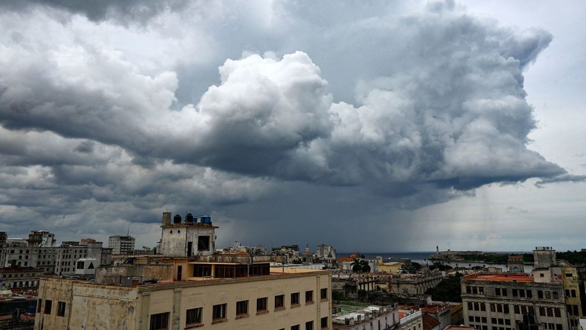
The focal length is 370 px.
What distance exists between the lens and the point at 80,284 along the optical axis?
31.8 meters

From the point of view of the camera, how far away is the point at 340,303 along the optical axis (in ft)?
232

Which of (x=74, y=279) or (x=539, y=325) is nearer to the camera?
(x=74, y=279)

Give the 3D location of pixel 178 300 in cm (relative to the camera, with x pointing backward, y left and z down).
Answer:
(-3048, 944, 1121)

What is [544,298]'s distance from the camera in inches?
3059

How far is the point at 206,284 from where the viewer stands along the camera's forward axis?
1297 inches

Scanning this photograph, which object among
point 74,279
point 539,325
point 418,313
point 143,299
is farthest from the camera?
point 418,313

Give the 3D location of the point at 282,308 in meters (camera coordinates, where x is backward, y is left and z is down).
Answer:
(-40.41, 1.19, 15.72)

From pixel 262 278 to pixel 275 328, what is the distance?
5.62 meters

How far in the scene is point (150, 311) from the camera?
28.4 metres

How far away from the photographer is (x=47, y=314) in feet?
110

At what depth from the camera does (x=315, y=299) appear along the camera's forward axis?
45562 mm

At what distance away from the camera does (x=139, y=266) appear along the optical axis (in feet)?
111

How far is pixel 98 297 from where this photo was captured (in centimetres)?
2997

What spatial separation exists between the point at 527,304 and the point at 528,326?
44.3 meters

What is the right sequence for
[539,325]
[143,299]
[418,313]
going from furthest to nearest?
1. [418,313]
2. [539,325]
3. [143,299]

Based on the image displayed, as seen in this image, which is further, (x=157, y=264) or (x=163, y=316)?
(x=157, y=264)

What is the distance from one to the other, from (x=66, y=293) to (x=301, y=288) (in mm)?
24015

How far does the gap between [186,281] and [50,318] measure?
12295 millimetres

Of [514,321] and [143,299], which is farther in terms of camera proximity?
[514,321]

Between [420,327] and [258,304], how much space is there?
43971 millimetres

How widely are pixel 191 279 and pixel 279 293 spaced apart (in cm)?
963

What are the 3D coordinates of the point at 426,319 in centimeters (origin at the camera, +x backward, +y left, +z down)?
(-7400, -2684, 3091)
